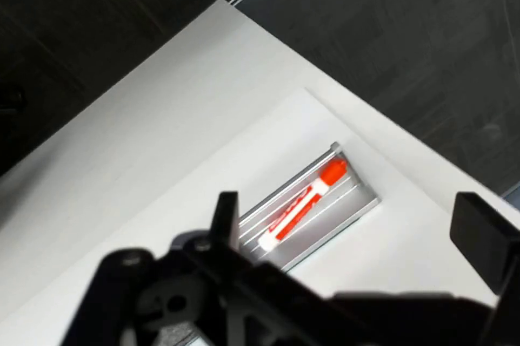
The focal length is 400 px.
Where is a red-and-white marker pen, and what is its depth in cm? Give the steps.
Position in the image: (285, 223)
Endpoints: (261, 248), (344, 161)
Size in pixels = sqrt((344 - 261)^2 + (248 - 161)^2) = 120 px
Actual size ≈ 12.5 cm
Distance from the camera = focal length * actual size / size in pixels = 400 * 12.5 / 120 = 41.7 cm
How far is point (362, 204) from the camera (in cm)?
41.6
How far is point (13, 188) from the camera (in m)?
1.043
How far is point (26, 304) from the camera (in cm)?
61.2
